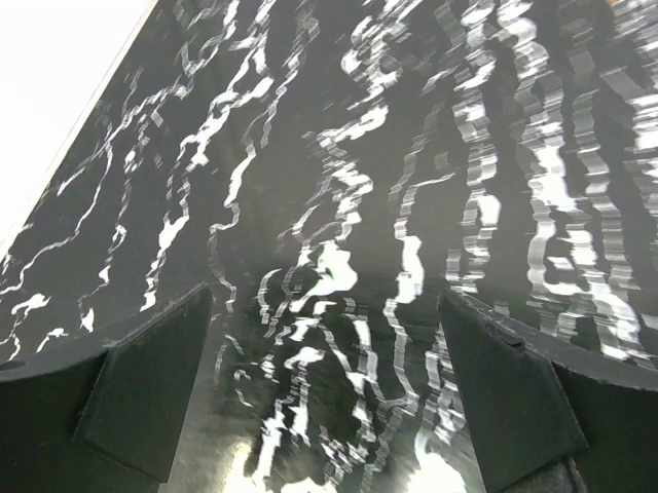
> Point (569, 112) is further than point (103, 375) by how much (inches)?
Point (569, 112) is farther by 11.0 in.
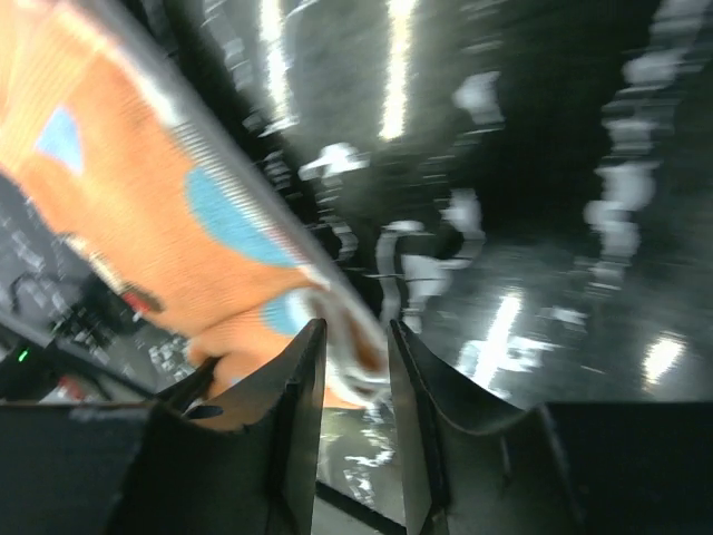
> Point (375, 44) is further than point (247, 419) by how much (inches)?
Point (375, 44) is farther by 1.5 in.
